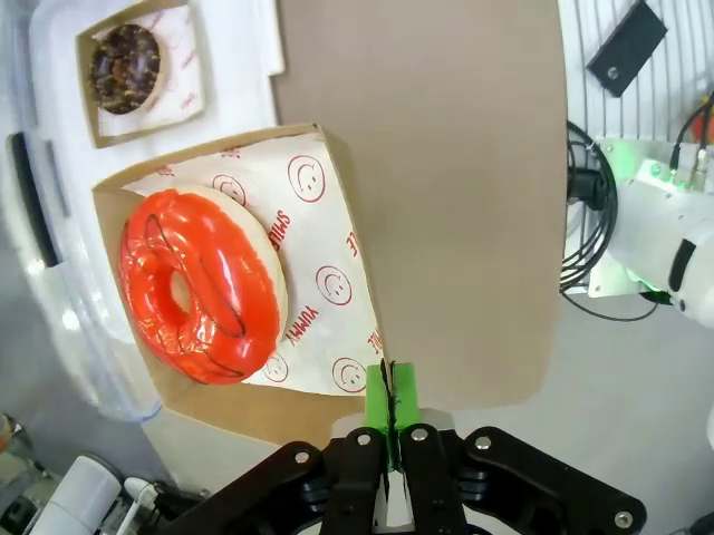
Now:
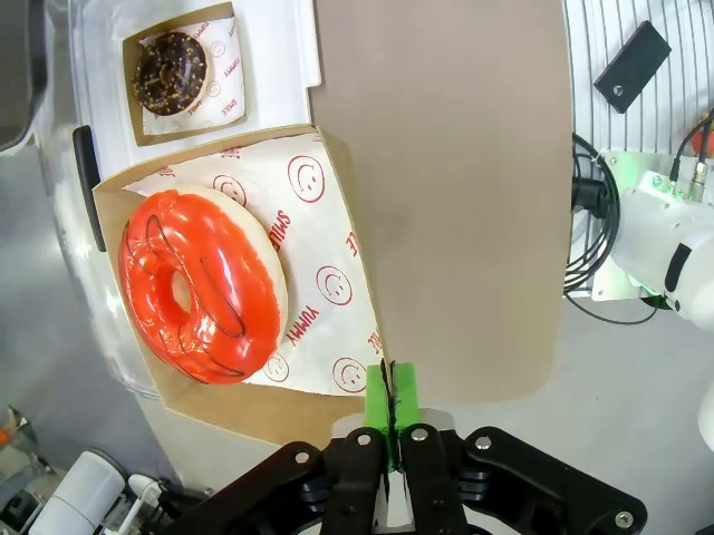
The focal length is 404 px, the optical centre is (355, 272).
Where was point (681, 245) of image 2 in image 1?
[684, 241]
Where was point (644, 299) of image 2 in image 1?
[643, 294]
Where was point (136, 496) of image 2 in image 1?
[133, 499]
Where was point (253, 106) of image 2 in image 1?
[212, 99]
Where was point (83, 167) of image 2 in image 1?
[21, 176]
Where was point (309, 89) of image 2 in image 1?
[272, 78]
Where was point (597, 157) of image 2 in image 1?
[592, 145]
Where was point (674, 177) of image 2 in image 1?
[674, 166]
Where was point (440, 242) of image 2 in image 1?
[421, 241]
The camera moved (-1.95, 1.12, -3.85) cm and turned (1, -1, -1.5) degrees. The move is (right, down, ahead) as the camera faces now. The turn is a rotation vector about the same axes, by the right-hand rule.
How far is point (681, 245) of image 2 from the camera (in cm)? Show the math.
Same point in image 1: (684, 241)
Lens distortion: too large to triangulate
Estimated depth ≈ 35.6 cm
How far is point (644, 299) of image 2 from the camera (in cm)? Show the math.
Same point in image 1: (643, 294)
Lens distortion: too large to triangulate
Estimated depth ≈ 55.9 cm
